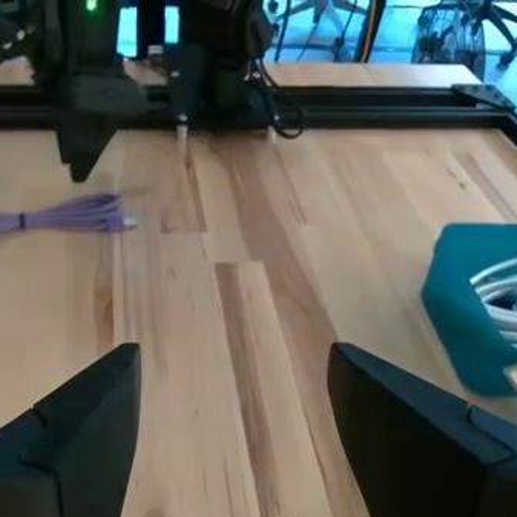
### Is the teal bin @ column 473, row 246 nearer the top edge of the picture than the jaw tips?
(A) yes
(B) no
A

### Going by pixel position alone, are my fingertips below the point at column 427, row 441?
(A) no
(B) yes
A

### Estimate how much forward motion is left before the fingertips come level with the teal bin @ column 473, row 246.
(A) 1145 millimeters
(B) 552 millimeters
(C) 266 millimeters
C

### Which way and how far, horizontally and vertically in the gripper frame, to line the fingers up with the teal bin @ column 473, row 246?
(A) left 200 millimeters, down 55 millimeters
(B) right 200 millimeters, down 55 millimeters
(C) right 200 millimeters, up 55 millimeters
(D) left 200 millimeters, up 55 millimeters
B

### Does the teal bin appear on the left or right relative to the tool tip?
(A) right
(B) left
A

